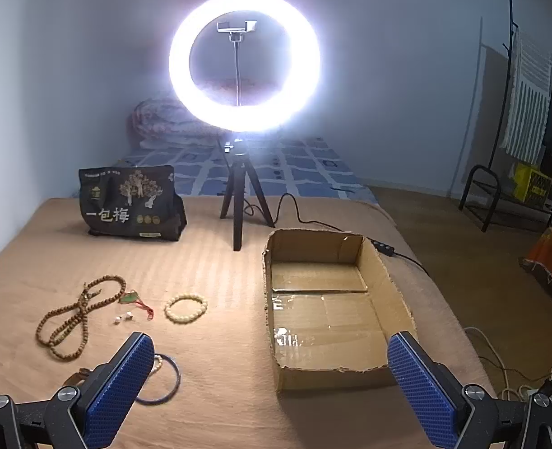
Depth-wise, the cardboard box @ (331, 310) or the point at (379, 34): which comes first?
cardboard box @ (331, 310)
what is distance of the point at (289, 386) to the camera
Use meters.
0.254
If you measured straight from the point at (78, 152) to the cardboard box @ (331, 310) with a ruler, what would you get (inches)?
38.0
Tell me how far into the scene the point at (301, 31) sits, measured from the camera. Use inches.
14.7
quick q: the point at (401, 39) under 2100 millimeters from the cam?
yes
